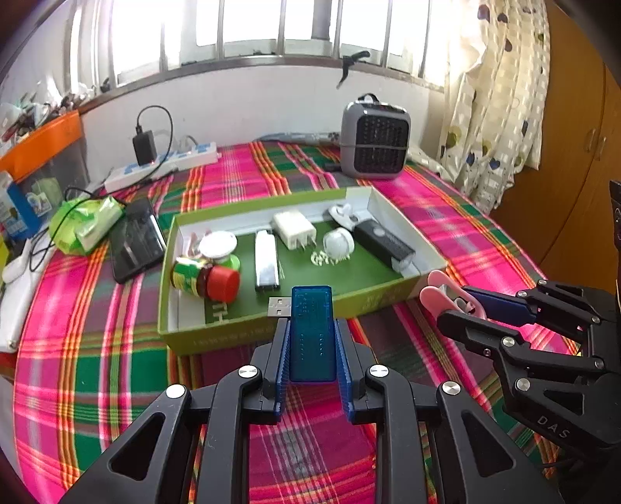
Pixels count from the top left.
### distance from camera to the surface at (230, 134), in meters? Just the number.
0.490

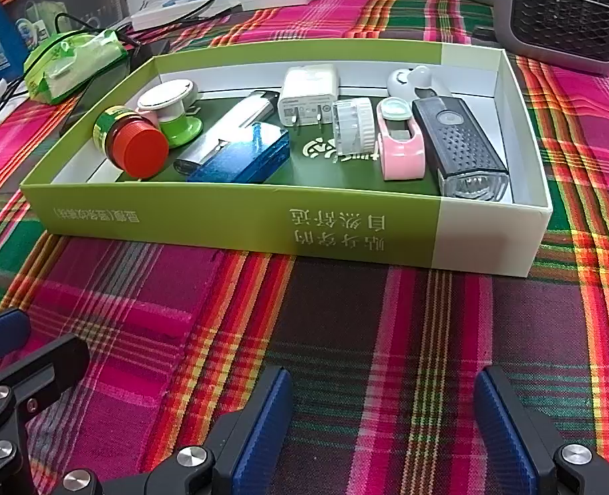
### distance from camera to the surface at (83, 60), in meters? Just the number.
0.325

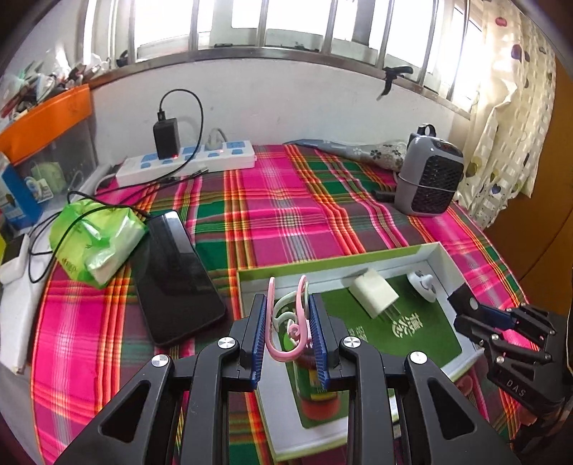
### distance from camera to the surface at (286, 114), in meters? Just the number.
0.418

